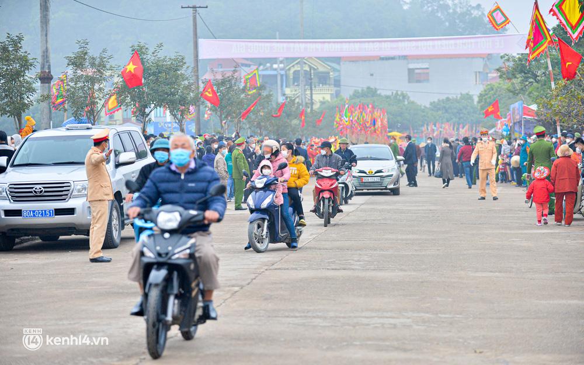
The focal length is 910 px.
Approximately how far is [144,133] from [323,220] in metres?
14.1

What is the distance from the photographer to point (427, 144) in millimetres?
42312

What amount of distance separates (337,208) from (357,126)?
55638 mm

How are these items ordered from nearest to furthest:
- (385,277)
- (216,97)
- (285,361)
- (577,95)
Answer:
1. (285,361)
2. (385,277)
3. (577,95)
4. (216,97)

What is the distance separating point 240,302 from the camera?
8984 mm

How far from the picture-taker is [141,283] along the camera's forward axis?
277 inches

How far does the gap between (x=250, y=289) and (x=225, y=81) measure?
42.6m

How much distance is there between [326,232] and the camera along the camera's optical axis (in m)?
16.7

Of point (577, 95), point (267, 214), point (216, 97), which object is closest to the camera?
point (267, 214)

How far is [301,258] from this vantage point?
12602 mm

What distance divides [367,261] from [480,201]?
13.9 meters

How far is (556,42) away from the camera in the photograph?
114 ft

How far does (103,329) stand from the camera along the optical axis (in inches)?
307

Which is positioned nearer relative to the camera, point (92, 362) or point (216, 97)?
point (92, 362)

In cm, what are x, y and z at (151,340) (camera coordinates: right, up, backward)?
(-100, -112, -650)

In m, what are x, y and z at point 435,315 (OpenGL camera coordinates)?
(1.31, -1.21, -8.30)

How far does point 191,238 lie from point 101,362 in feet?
3.71

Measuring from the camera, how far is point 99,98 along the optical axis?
98.1 ft

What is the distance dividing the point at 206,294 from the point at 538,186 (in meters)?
12.3

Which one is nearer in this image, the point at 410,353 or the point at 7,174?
the point at 410,353

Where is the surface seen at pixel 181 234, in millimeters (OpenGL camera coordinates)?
(-849, -397, -6988)

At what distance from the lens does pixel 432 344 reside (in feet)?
23.2

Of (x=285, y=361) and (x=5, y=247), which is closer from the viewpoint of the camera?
(x=285, y=361)
